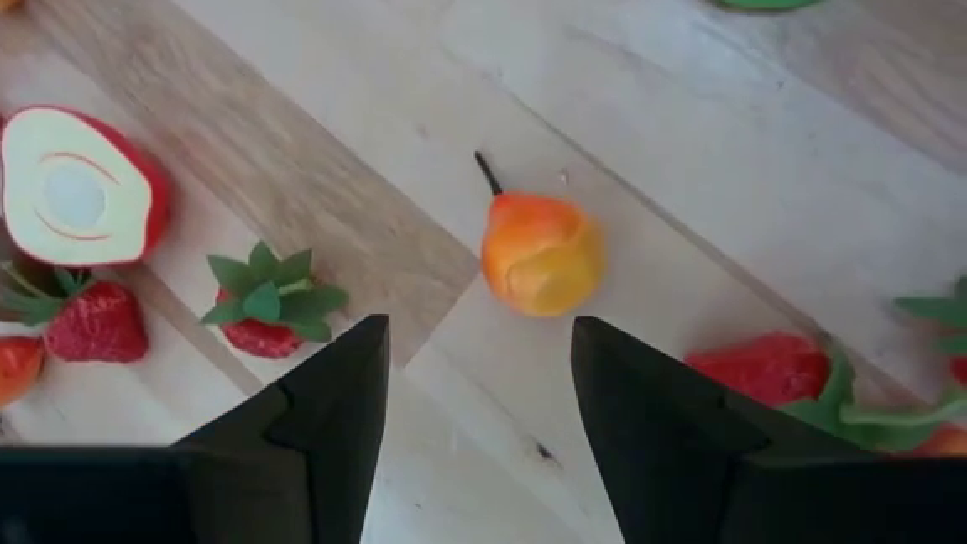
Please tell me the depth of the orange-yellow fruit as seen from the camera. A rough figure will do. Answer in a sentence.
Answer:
The distance from the camera to the orange-yellow fruit comes out to 132 millimetres.
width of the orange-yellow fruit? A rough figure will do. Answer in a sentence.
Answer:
The physical width of the orange-yellow fruit comes out to 31 millimetres.
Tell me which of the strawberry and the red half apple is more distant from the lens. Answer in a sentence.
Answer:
Between the strawberry and the red half apple, the one lying at greater depth is the red half apple.
